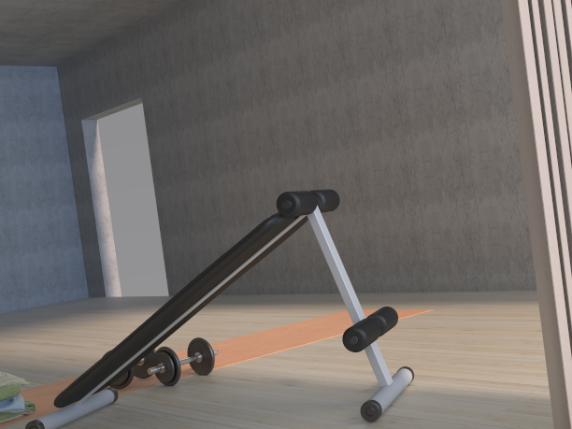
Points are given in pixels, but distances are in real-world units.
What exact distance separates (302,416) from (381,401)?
314 millimetres

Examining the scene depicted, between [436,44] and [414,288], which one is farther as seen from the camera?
[414,288]

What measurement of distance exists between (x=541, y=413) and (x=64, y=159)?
8.54m

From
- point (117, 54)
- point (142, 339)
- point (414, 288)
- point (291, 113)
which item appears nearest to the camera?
point (142, 339)

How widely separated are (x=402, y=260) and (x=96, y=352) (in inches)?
87.4

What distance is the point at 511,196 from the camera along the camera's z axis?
5.15 m

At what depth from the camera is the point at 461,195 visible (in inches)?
215

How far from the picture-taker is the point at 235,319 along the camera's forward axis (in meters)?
5.81

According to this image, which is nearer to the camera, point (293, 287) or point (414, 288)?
point (414, 288)

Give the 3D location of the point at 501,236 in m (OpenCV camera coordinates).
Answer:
(1.39, 0.14, 5.24)

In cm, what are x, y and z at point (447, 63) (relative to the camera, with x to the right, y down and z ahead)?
(107, -101, 545)

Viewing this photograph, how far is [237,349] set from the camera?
14.5ft

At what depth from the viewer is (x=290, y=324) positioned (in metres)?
5.09

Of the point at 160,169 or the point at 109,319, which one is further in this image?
the point at 160,169

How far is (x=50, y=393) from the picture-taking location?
12.8 ft

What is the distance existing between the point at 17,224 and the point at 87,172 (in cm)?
97

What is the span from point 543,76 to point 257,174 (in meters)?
6.03

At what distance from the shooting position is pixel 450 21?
213 inches

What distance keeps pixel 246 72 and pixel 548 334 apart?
6160mm

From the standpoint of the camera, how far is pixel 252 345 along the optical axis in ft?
14.7

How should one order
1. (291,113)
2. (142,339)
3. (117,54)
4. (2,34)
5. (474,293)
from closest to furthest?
(142,339)
(474,293)
(291,113)
(2,34)
(117,54)

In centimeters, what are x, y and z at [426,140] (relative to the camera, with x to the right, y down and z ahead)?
(97, -51, 567)

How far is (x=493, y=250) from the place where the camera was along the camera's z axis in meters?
5.30
